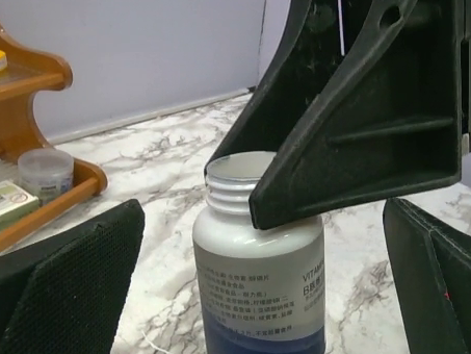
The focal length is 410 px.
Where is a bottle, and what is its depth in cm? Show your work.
Pixel: (260, 308)
Opposite edges: (197, 281), (324, 265)
Size in the image = √((324 - 197)² + (281 - 265)²) = 128 px
True size ≈ 4.8 cm
Depth = focal length · true size / size in the image = 410 · 4.8 / 128 = 15.4 cm
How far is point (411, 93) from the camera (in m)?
0.15
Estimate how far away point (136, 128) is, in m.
0.72
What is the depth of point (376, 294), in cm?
46.0
